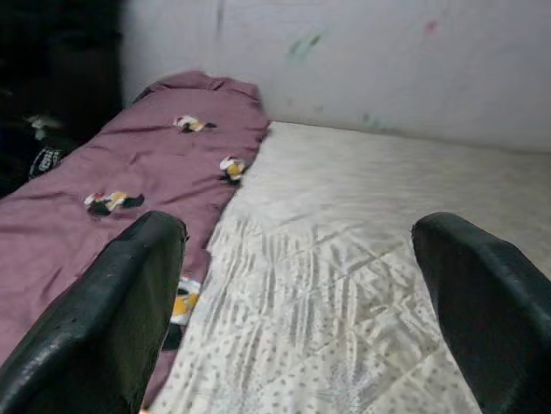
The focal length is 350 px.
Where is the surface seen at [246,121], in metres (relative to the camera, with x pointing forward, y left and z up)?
(1.131, 0.092, 0.271)

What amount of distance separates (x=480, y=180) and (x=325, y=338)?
0.787 metres

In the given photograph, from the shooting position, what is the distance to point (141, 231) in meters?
0.079

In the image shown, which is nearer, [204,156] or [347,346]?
[347,346]

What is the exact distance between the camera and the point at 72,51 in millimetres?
995

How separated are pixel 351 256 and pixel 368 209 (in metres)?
0.194

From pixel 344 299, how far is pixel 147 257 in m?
0.542

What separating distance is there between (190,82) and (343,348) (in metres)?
1.046

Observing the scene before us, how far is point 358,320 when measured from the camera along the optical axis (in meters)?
0.540

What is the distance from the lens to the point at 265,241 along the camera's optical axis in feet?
2.270

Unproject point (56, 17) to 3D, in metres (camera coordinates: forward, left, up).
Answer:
(0.914, 0.565, 0.490)

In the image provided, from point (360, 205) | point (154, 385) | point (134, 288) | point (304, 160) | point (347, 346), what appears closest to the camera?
point (134, 288)

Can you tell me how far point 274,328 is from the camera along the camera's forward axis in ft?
1.690

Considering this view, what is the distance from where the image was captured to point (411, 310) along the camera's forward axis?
567mm

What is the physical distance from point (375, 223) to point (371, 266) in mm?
155

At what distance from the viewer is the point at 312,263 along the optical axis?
64.6 cm

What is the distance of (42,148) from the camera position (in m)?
1.090

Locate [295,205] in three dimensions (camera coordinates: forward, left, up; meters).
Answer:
(0.815, -0.046, 0.003)

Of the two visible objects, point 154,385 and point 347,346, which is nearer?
point 154,385

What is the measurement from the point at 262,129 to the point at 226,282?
25.92 inches

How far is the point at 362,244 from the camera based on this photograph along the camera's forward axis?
707mm

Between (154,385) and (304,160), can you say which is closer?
(154,385)

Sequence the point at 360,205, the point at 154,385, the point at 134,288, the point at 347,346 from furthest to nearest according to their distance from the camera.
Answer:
the point at 360,205 → the point at 347,346 → the point at 154,385 → the point at 134,288
